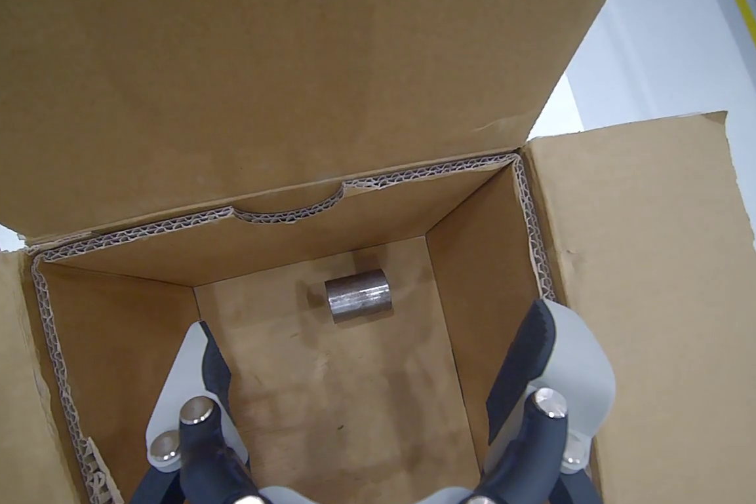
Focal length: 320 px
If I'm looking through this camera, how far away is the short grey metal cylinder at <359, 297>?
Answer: About 262 mm
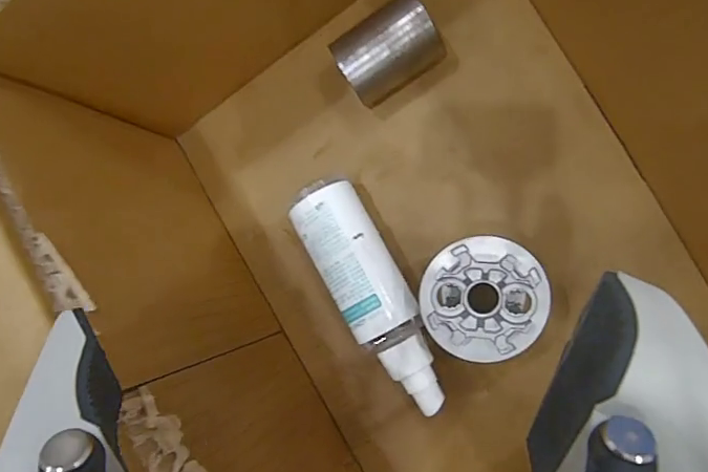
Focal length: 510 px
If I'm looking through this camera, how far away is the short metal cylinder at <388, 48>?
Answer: About 261 mm
